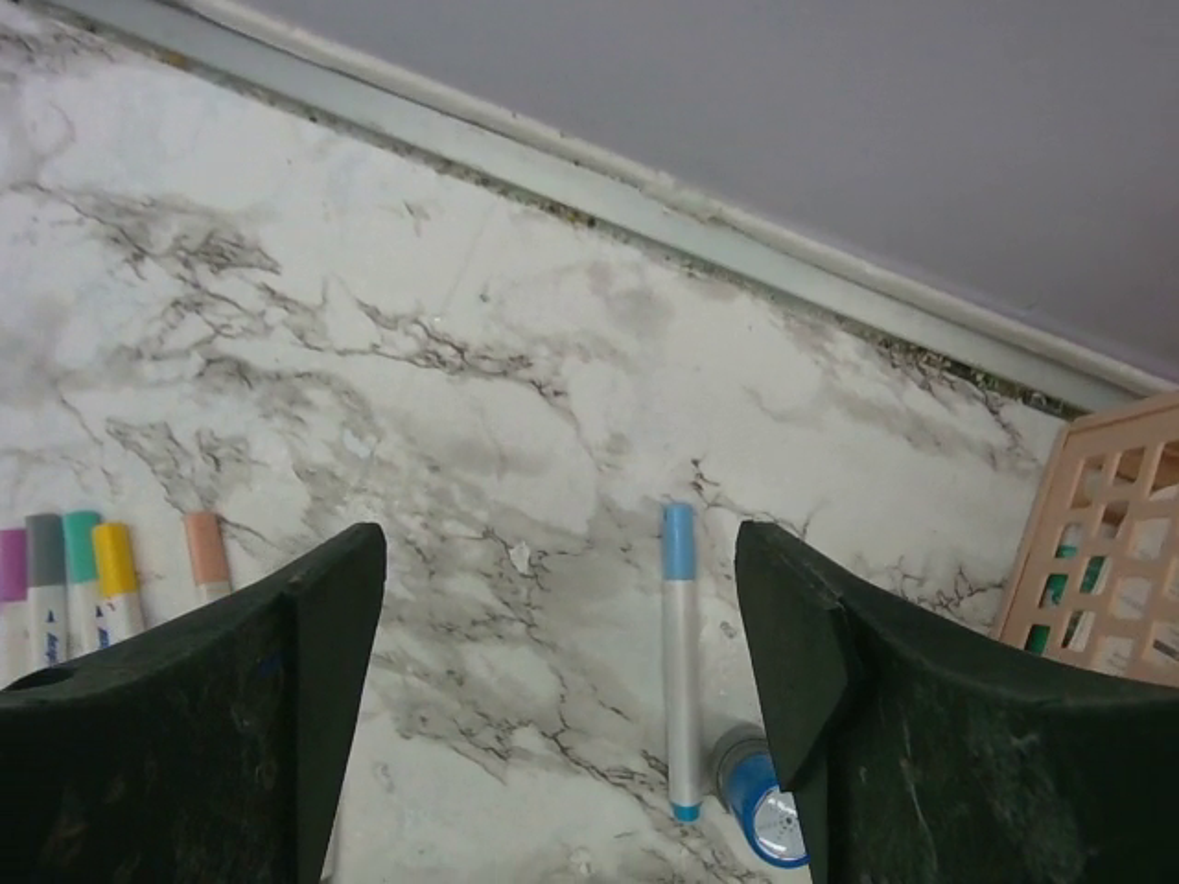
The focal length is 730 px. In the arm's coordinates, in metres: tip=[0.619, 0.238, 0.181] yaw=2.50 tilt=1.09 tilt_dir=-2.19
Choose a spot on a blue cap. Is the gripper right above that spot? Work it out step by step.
Blue cap: pixel (677, 514)
Going straight down, the gripper lands at: (583, 565)
Error right in the picture ≈ 0.039 m
Error up in the picture ≈ 0.019 m
Picture right, in the arm's axes = (cos(yaw), sin(yaw)) = (cos(2.50), sin(2.50)) = (-0.801, 0.598)
Picture up, in the arm's axes = (-sin(yaw), cos(yaw)) = (-0.598, -0.801)
Move = error right * picture right + error up * picture up = 0.039 * (-0.801, 0.598) + 0.019 * (-0.598, -0.801) = (-0.043, 0.008) m
Target = tip + move = (0.619, 0.238) + (-0.043, 0.008) = (0.576, 0.246) m
Length of the move = sqrt((-0.043)^2 + 0.008^2) = 0.044 m
Lined up (within 0.02 m)? 0.044 >= 0.02, so no
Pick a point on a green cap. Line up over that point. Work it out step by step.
Green cap: pixel (80, 523)
Going straight down, the gripper lands at: (583, 565)
Error right in the picture ≈ -0.212 m
Error up in the picture ≈ 0.019 m
Picture right, in the arm's axes = (cos(yaw), sin(yaw)) = (cos(2.50), sin(2.50)) = (-0.801, 0.598)
Picture up, in the arm's axes = (-sin(yaw), cos(yaw)) = (-0.598, -0.801)
Move = error right * picture right + error up * picture up = -0.212 * (-0.801, 0.598) + 0.019 * (-0.598, -0.801) = (0.158, -0.142) m
Target = tip + move = (0.619, 0.238) + (0.158, -0.142) = (0.777, 0.096) m
Length of the move = sqrt(0.158^2 + (-0.142)^2) = 0.212 m
Lined up already (within 0.02 m)? 0.212 >= 0.02, so no
